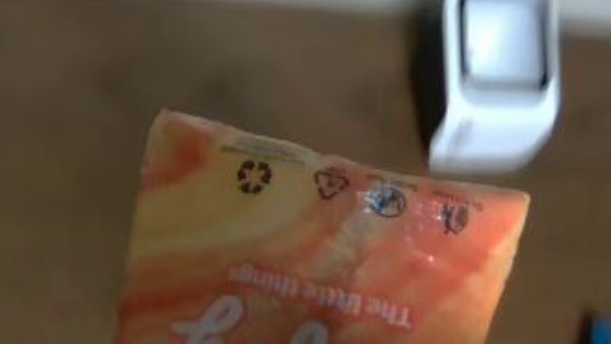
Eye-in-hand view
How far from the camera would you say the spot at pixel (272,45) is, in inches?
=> 20.2 inches
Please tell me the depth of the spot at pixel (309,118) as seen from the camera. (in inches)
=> 19.3 inches
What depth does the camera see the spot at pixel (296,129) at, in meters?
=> 0.482 meters
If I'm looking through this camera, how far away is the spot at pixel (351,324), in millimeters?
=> 68 millimeters
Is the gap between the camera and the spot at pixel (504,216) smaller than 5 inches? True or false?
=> true
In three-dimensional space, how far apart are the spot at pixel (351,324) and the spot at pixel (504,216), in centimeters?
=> 2.2 centimeters
